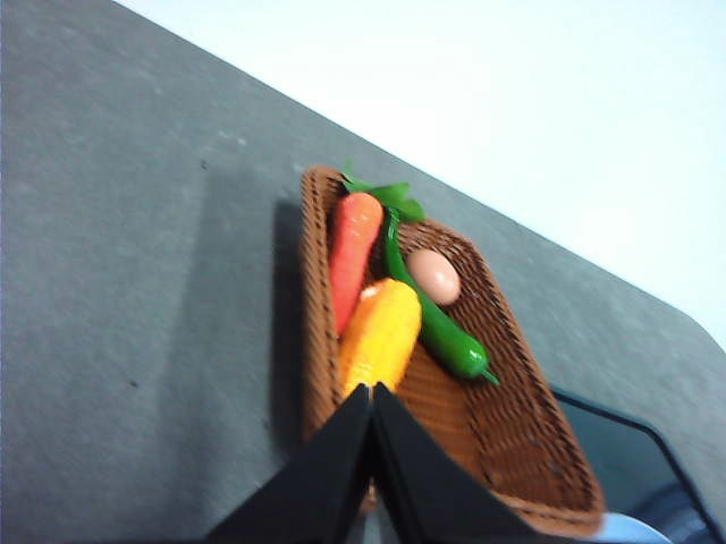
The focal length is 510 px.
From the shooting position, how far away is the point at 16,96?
38.6 cm

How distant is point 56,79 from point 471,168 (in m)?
0.590

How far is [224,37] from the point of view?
2.184ft

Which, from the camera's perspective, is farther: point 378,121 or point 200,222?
point 378,121

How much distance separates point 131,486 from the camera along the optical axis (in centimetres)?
23.2

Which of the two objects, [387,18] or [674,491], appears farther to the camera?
[387,18]

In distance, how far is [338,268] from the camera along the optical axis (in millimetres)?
375

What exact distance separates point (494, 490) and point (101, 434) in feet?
0.791

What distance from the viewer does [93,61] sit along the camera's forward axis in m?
0.489

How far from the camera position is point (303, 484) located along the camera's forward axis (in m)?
0.079

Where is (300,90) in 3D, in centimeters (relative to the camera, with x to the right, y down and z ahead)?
(-10.0, -25.5, 72.1)

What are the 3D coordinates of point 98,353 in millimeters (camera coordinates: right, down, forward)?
(-143, 42, 271)

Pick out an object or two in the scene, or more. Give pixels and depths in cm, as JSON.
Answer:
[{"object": "egg", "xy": [433, 275], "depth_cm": 45.9}, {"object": "green pepper", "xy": [438, 328], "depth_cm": 40.9}, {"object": "corn", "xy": [380, 334], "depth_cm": 31.9}, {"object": "brown wicker basket", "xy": [516, 455], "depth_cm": 35.4}, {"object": "red-orange carrot", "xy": [352, 256], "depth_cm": 38.6}]

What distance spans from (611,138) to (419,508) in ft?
2.940

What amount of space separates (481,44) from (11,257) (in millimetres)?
635

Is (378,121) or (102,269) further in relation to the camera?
(378,121)

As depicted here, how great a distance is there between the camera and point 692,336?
102.0 centimetres

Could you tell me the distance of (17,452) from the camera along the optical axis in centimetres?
21.6
